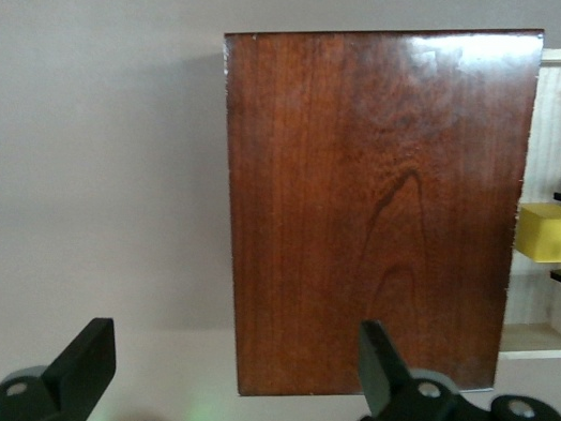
Q: Along the tool's pointing axis, how far past the tip is the yellow block (inches)? Format: JSON
A: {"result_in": 9.7}
Q: Say whether the arm needs to shift left or right to align with the yellow block. Format: JSON
A: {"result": "right"}
